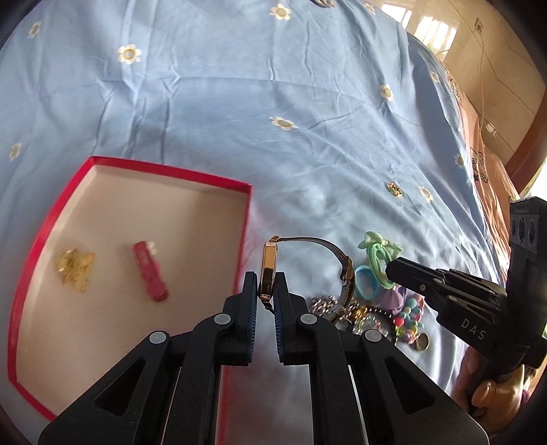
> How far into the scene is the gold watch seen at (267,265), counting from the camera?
11.5 cm from the camera.
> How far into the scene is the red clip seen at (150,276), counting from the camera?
15.7 cm from the camera.
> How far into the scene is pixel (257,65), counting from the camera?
32.9 cm from the camera.
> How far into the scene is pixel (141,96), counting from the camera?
28.0 cm from the camera.
